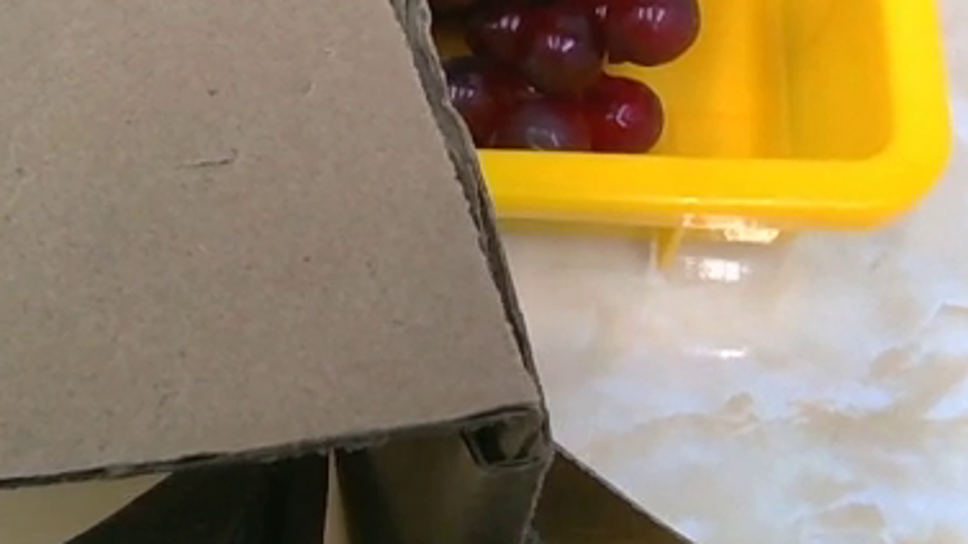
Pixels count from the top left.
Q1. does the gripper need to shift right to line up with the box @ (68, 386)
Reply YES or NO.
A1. NO.

